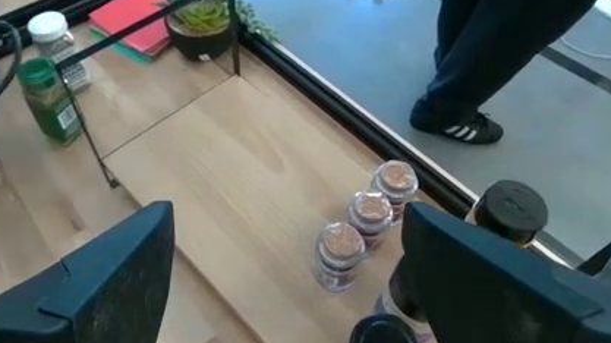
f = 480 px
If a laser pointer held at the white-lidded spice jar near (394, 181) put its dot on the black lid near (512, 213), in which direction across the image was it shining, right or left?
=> Right
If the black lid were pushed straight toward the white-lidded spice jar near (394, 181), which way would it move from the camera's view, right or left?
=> Left
